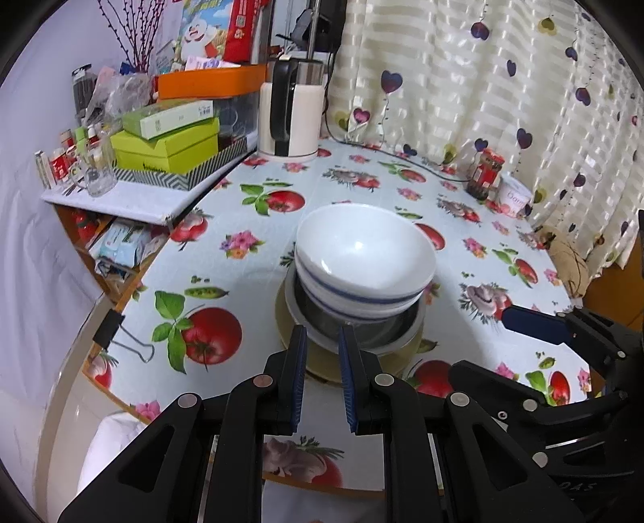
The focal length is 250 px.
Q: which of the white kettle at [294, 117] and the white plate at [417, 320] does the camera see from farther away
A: Farther: the white kettle
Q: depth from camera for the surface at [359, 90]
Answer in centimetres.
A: I'd estimate 53.9 centimetres.
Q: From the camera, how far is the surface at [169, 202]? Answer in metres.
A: Somewhere near 0.371 metres.
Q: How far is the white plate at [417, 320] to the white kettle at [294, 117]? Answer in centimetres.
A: 43.9 centimetres
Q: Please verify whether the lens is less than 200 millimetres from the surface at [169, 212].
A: no
